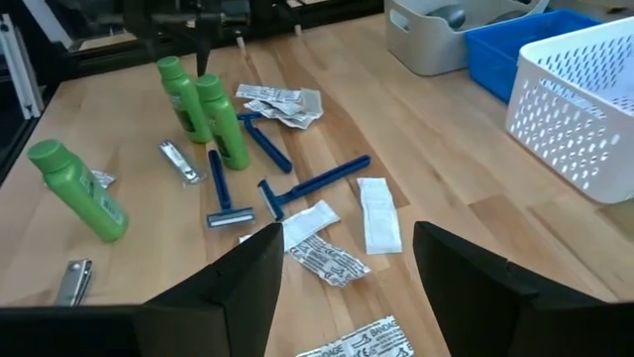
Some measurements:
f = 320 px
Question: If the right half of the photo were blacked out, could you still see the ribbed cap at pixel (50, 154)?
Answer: Yes.

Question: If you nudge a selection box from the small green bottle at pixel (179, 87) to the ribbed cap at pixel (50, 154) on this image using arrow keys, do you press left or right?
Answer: Left.

